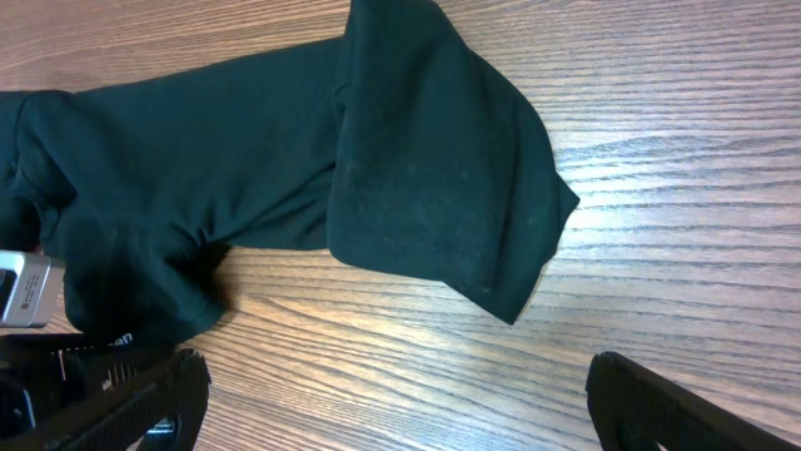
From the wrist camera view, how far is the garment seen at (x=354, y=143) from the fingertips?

It's 169 millimetres.

